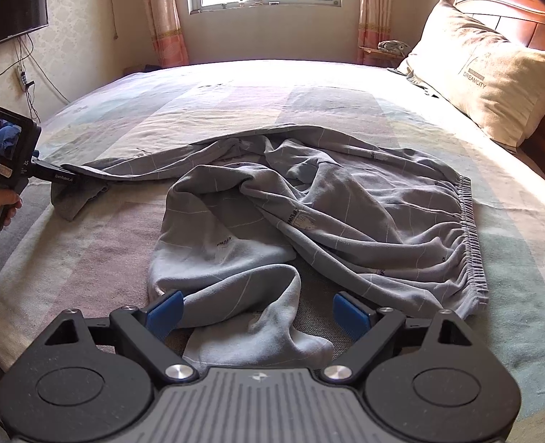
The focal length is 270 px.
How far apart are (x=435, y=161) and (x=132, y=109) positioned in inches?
31.67

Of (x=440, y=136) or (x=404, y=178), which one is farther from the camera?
(x=440, y=136)

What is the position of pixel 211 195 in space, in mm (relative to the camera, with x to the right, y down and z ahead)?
(-73, -32, 317)

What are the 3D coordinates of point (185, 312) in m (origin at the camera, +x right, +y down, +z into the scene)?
(-0.064, 0.067, 0.182)

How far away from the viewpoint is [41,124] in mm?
864

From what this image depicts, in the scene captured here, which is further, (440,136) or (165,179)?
(440,136)

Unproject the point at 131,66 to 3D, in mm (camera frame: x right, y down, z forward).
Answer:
(-1419, -1613, 2143)

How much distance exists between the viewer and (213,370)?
2.19 inches

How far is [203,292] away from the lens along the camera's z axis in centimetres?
18.9

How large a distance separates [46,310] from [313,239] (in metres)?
0.304

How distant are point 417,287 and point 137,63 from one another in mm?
2988

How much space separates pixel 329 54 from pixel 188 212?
2.378 meters

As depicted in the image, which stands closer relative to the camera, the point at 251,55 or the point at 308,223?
the point at 308,223

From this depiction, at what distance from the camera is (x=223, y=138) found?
0.407 m

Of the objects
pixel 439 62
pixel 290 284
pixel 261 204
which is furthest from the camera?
pixel 439 62

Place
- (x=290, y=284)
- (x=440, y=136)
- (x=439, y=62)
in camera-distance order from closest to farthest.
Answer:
(x=290, y=284)
(x=440, y=136)
(x=439, y=62)

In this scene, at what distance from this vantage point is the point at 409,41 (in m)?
1.752

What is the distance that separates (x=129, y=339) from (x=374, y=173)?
36.1cm

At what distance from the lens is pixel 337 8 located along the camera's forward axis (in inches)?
69.24

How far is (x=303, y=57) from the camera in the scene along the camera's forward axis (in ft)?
6.876

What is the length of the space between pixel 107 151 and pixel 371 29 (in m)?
2.260

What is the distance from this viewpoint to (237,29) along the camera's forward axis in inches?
79.23

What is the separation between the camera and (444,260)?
23.8cm
